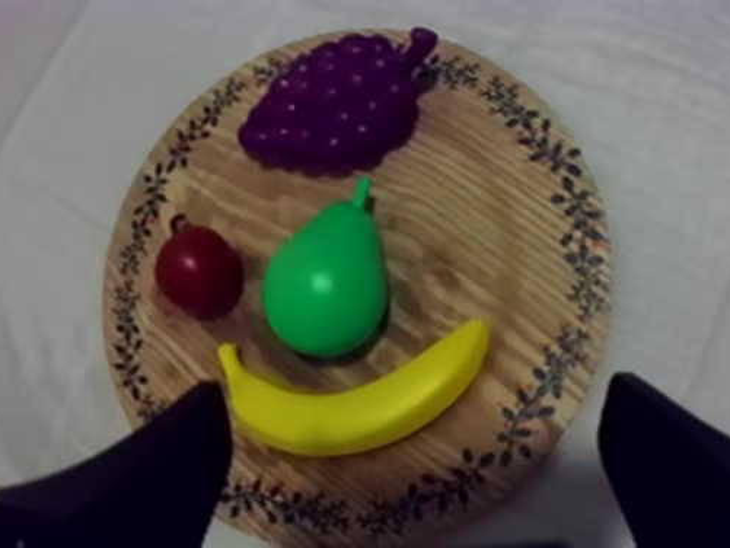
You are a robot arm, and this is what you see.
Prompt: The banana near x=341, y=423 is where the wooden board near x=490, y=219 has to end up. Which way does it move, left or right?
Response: left

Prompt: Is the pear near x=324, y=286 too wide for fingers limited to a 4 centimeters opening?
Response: Yes

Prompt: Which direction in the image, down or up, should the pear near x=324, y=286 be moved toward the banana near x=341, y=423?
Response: down

